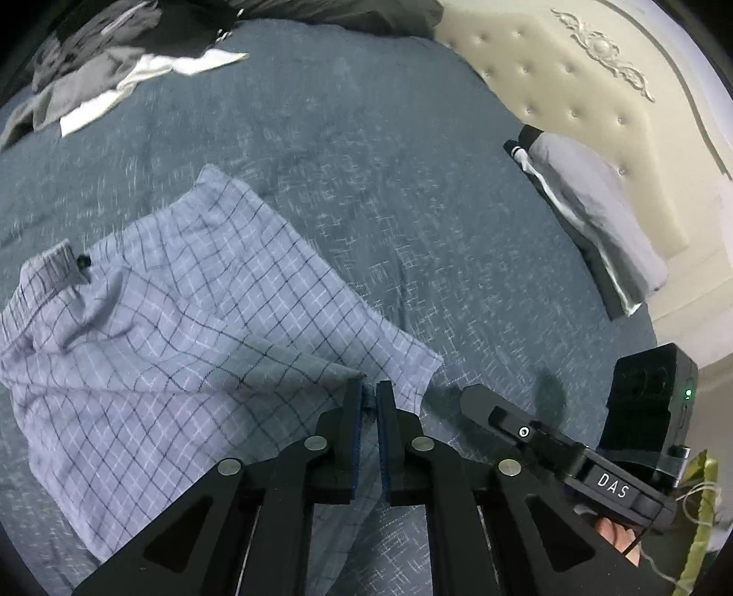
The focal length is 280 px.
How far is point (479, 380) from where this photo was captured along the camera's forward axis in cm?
20.9

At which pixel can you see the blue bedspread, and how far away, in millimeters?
(367,161), 260 millimeters

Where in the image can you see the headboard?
(573, 92)

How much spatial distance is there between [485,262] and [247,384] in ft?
0.815

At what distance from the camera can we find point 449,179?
30.9 cm

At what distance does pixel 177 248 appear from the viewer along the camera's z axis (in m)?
0.144

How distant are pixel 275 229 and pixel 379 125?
0.765 feet

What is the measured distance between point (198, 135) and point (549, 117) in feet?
2.667

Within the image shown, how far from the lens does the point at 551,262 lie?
324mm

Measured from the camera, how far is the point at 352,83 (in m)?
0.330

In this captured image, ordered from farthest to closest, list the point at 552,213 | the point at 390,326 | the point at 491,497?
the point at 552,213
the point at 390,326
the point at 491,497

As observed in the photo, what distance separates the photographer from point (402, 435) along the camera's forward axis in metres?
0.087

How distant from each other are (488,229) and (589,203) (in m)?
0.221

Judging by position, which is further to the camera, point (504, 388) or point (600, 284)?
point (600, 284)

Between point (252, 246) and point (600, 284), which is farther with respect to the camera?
point (600, 284)

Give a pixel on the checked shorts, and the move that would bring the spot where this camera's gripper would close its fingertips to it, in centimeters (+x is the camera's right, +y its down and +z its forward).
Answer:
[183, 312], offset (-9.8, -3.4, -0.2)

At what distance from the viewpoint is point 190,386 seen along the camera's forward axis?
0.359ft

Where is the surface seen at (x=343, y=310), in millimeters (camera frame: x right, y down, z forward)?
(-15, -1, 182)

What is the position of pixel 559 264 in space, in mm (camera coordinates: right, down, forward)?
(272, -67, 328)

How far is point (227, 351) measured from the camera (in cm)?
12.6
